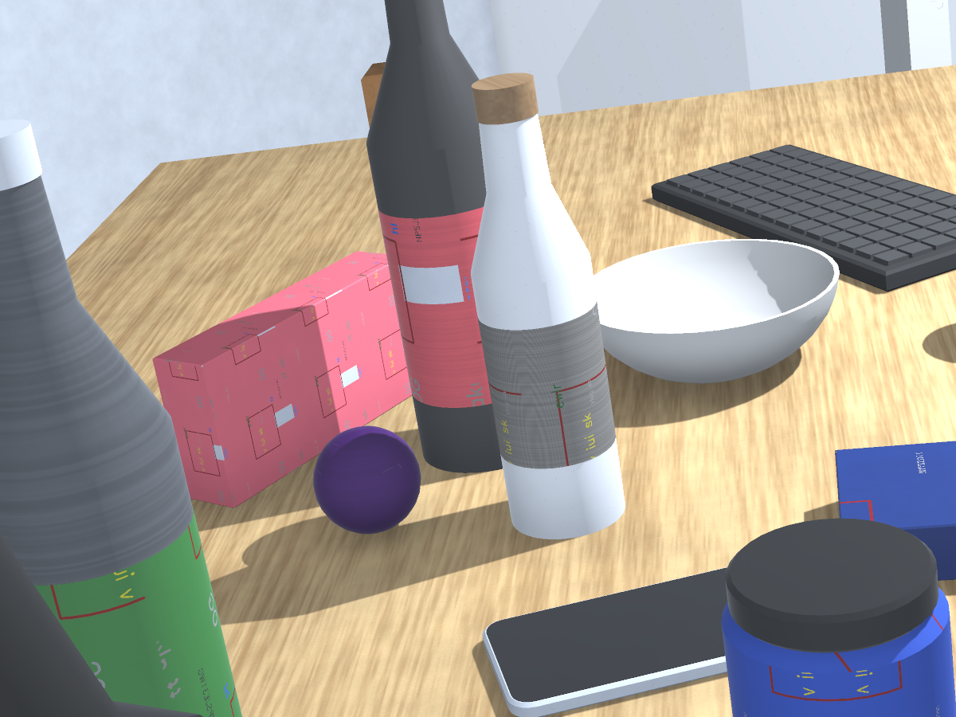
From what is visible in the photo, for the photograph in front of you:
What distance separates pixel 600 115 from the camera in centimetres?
170.9

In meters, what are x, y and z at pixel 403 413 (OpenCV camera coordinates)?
(-0.045, 0.034, 1.115)

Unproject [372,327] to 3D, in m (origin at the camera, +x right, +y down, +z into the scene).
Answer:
(-0.064, -0.018, 1.102)

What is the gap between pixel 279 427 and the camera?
3.435 ft

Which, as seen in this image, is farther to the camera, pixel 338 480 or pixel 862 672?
pixel 338 480

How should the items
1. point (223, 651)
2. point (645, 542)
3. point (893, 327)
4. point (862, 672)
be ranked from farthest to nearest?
point (893, 327), point (645, 542), point (223, 651), point (862, 672)

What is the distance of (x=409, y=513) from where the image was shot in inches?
37.93

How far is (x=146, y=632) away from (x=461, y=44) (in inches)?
140.79

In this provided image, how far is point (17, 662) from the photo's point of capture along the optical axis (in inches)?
17.87

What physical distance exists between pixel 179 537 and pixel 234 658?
23.2 cm

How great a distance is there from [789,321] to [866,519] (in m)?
0.218

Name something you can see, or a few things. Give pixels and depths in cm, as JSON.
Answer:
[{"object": "bowl", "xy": [714, 301], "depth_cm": 116.3}, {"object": "box", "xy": [284, 378], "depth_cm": 104.6}]

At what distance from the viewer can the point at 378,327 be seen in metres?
1.107

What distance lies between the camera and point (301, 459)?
3.493 feet

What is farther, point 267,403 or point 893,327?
point 893,327

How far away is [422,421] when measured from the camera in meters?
1.029

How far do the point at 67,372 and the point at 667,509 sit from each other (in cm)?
40.6

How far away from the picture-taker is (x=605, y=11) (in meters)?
3.973
